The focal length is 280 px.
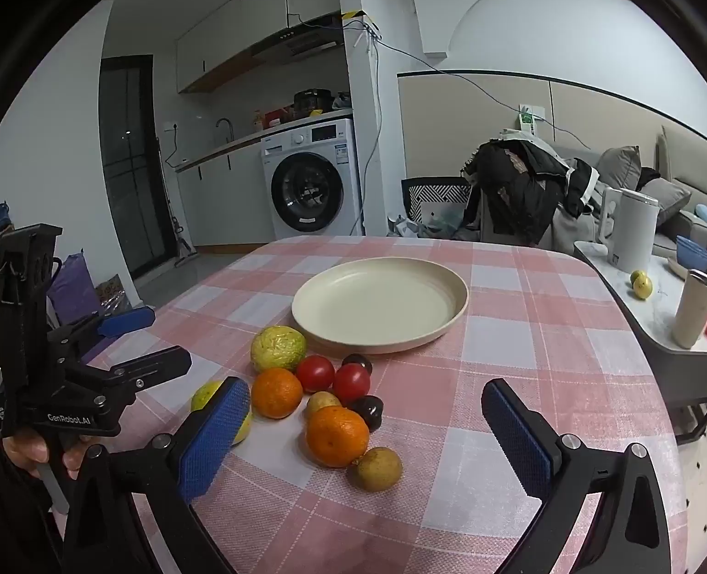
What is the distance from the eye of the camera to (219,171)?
184.4 cm

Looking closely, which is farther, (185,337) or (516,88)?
(516,88)

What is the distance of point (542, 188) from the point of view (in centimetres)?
96.1

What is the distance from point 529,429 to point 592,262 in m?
0.845

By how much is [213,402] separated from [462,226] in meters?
1.931

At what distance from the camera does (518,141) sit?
97.8 centimetres

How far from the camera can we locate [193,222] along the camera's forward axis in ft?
7.201

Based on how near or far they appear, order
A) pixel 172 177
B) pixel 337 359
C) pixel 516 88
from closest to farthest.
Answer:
pixel 337 359
pixel 516 88
pixel 172 177

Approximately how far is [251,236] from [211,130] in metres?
1.438

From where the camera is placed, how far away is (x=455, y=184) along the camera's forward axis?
5.915ft

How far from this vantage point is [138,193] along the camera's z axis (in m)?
1.739

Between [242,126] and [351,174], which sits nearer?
[351,174]

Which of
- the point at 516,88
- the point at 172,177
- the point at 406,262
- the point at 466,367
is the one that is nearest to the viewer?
the point at 466,367

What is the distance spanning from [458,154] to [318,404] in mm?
2030

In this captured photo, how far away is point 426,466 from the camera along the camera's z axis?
150 mm

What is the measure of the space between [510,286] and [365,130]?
1310 mm

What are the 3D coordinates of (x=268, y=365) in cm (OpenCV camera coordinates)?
(-7.0, 6.4, 21.8)

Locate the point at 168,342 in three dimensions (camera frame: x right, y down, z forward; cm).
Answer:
(-24.6, 6.9, 30.8)

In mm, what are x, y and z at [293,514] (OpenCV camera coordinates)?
(-38, 137, 126)

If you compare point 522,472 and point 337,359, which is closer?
point 522,472

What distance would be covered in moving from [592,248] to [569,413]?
0.854 m

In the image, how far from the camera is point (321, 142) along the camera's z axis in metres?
1.401

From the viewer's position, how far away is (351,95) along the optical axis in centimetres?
127.4
